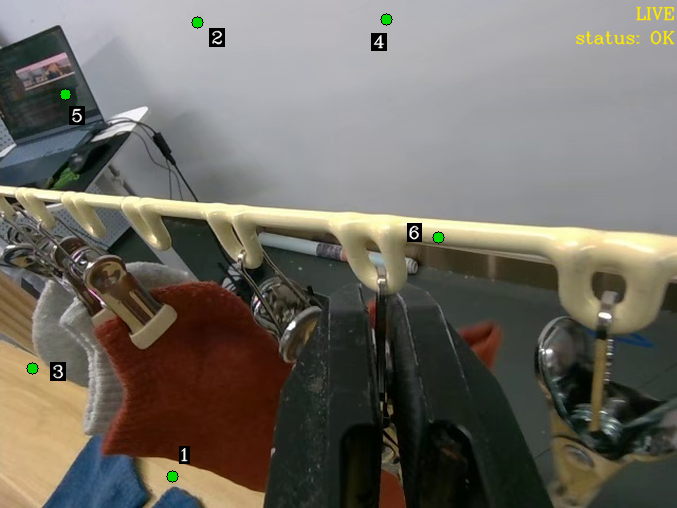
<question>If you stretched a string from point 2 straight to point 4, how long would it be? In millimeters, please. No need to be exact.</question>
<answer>451 millimeters.</answer>
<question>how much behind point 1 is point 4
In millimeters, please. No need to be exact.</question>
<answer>417 millimeters.</answer>
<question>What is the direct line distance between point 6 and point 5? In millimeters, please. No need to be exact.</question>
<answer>1305 millimeters.</answer>
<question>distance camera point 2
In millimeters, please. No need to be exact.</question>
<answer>925 millimeters.</answer>
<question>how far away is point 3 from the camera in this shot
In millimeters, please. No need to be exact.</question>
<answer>497 millimeters.</answer>
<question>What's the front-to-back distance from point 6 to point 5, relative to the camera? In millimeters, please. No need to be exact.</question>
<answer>993 millimeters.</answer>
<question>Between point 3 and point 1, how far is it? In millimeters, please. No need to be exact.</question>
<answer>288 millimeters.</answer>
